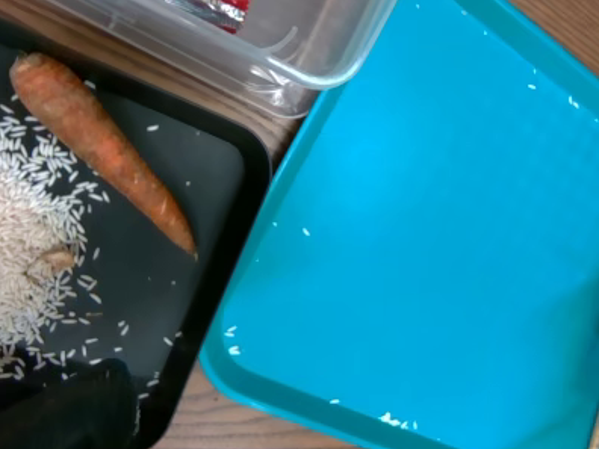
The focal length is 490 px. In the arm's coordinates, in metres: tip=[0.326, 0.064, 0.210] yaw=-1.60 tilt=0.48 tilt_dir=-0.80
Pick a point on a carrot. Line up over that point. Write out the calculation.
Carrot: at (58, 99)
Spot straight below the gripper: (250, 230)
Offset right in the picture ~ -0.091 m
Offset up in the picture ~ 0.070 m
Picture right, in the arm's axes = (cos(yaw), sin(yaw)) = (cos(-1.60), sin(-1.60)) = (-0.029, -1.000)
Picture up, in the arm's axes = (-sin(yaw), cos(yaw)) = (1.000, -0.029)
Move = offset right * picture right + offset up * picture up = -0.091 * (-0.029, -1.000) + 0.070 * (1.000, -0.029) = (0.073, 0.089) m
Target = tip + move = (0.326, 0.064) + (0.073, 0.089) = (0.399, 0.153) m
Length of the move = sqrt(0.073**2 + 0.089**2) = 0.115 m
Lined up to begin with (within 0.02 m)? 0.115 >= 0.02, so no
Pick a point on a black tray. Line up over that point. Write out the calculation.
Black tray: at (162, 289)
Spot straight below the gripper: (250, 230)
Offset right in the picture ~ -0.050 m
Offset up in the picture ~ -0.033 m
Picture right, in the arm's axes = (cos(yaw), sin(yaw)) = (cos(-1.60), sin(-1.60)) = (-0.029, -1.000)
Picture up, in the arm's axes = (-sin(yaw), cos(yaw)) = (1.000, -0.029)
Move = offset right * picture right + offset up * picture up = -0.050 * (-0.029, -1.000) + (-0.033) * (1.000, -0.029) = (-0.032, 0.051) m
Target = tip + move = (0.326, 0.064) + (-0.032, 0.051) = (0.294, 0.115) m
Length of the move = sqrt((-0.032)**2 + 0.051**2) = 0.060 m
Lined up to begin with (within 0.02 m)? 0.060 >= 0.02, so no
